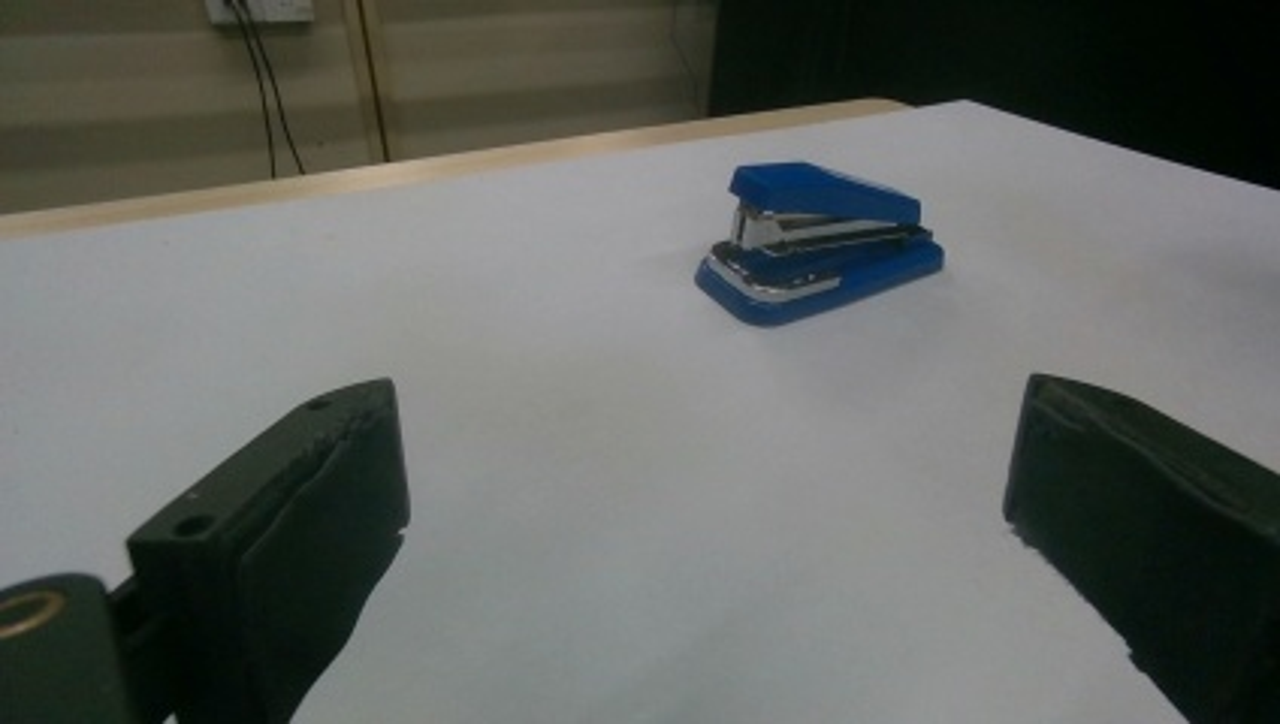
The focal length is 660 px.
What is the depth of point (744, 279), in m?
0.298
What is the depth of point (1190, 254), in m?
0.385
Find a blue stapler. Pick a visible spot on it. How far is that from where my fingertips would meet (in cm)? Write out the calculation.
Where the fingertips would meet: pixel (696, 405), depth ≈ 11.4 cm
Blue stapler: pixel (828, 242), depth ≈ 31.2 cm
Forward = object depth − fingertip depth = 31.2 − 11.4 = 19.8 cm
Right of the fingertips ≈ 8.0 cm
Down from the fingertips ≈ -6.5 cm
Distance = √(forward² + right² + down²) = √(19.8² + 8.0² + (-6.5)²) = 22.3 cm
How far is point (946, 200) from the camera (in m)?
0.429
